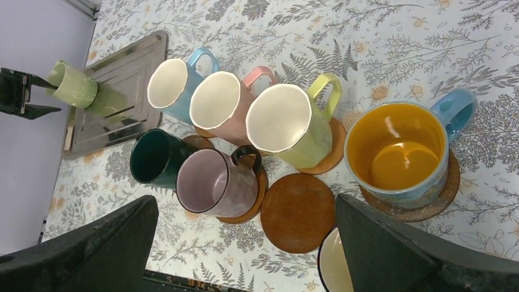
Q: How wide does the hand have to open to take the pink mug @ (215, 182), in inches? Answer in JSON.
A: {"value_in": 4.4}
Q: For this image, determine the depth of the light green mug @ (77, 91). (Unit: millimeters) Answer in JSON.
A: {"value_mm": 740}
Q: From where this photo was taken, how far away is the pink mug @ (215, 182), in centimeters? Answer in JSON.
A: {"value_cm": 49.8}
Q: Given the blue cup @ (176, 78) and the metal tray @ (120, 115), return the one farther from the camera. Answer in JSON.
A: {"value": "metal tray"}
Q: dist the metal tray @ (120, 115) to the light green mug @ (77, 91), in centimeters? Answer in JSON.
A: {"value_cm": 12.7}
